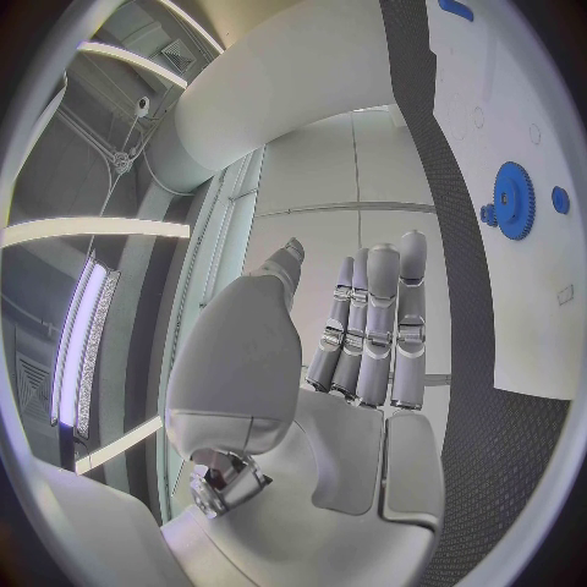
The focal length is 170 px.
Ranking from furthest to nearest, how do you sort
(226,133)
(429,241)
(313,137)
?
1. (313,137)
2. (226,133)
3. (429,241)

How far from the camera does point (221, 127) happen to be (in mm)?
980

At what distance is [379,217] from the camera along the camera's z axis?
0.98m

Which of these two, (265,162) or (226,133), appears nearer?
(226,133)

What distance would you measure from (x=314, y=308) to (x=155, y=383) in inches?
69.23

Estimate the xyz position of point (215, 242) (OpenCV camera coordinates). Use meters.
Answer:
(-1.062, -0.554, 2.016)

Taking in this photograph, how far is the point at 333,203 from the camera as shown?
112.4 centimetres

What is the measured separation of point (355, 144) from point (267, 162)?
2.927ft

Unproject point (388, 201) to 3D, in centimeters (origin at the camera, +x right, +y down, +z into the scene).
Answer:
(61.3, -50.4, 95.5)

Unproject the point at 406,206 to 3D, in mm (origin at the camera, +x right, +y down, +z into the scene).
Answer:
(723, -469, 902)

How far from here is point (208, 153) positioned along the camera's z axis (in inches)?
47.64

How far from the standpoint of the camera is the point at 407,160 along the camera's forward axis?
2.998ft

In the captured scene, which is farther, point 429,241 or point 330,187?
point 330,187

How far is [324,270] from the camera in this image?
108.3 cm

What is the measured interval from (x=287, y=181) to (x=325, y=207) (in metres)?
0.45

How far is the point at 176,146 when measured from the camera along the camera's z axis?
1.09 meters

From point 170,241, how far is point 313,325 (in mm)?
1723

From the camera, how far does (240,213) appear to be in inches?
78.21

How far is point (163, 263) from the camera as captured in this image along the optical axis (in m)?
1.48

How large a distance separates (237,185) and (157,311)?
168.6 centimetres

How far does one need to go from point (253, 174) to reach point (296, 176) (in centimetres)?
101.4

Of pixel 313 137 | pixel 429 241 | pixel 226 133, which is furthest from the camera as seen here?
pixel 313 137

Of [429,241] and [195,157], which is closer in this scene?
[429,241]
